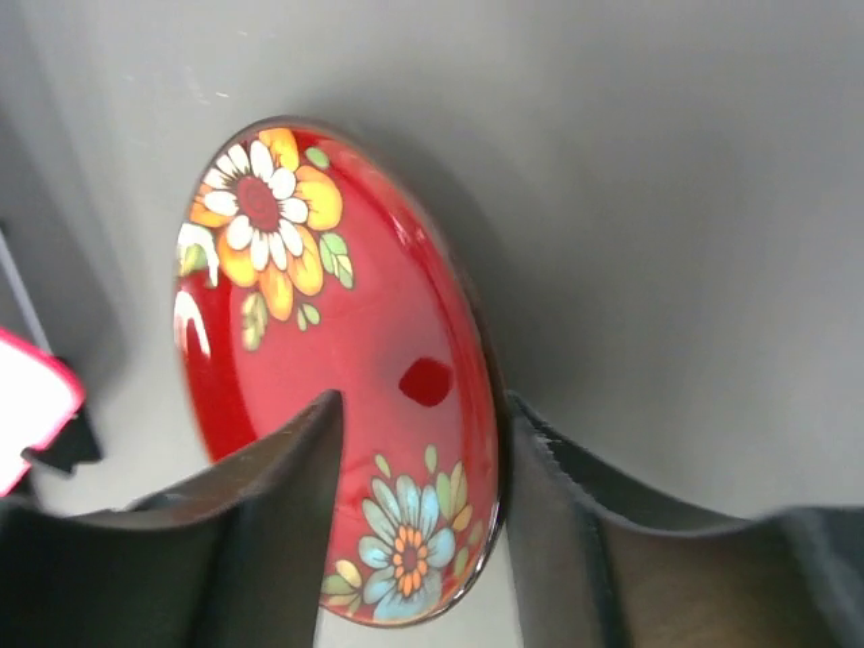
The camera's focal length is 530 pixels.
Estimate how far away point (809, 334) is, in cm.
10.5
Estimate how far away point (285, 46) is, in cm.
16.9
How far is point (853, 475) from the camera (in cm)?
10.5
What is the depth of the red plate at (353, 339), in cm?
15.4
